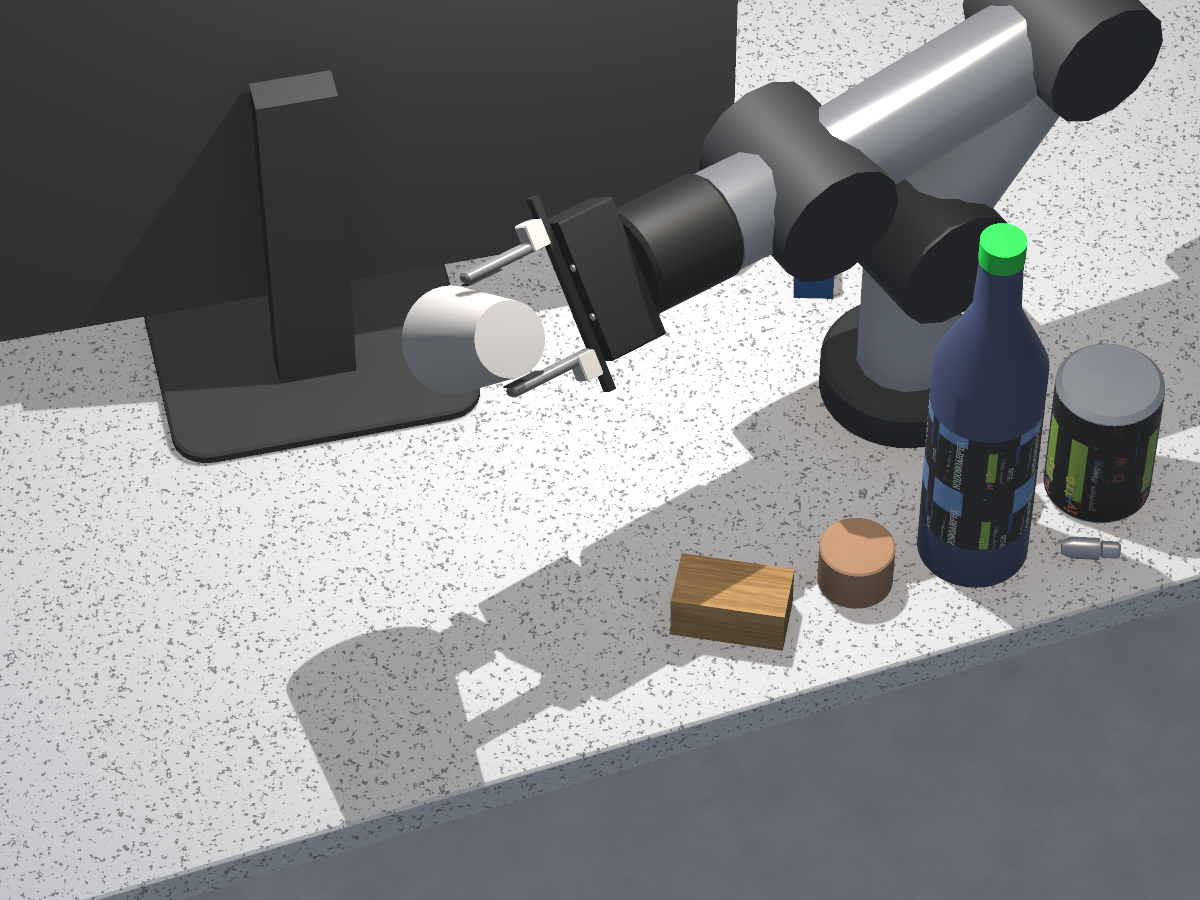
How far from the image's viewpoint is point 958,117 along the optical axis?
8.978ft

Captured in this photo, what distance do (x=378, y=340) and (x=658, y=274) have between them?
14.50 inches

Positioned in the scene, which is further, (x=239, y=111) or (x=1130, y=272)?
(x=1130, y=272)

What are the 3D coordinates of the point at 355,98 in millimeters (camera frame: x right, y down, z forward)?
(-164, -235, 2800)

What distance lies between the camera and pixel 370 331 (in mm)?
2986

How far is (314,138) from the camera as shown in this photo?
9.126 ft

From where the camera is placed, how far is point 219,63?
9.014 ft

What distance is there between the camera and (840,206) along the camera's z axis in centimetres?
271.1

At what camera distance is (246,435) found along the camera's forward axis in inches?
115.02

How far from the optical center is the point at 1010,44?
273.7cm

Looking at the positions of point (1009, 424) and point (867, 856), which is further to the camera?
point (867, 856)

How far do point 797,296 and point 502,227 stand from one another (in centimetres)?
23.4

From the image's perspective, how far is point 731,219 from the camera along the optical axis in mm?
2691

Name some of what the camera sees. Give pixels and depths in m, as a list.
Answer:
- can [1103, 433]: 2.806 m
- cup [470, 339]: 2.606 m

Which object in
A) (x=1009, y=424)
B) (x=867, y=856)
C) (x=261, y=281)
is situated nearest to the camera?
(x=1009, y=424)

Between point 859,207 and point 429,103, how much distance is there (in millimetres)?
309

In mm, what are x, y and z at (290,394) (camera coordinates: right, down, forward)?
(-218, -39, 2947)

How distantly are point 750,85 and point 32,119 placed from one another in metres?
0.645
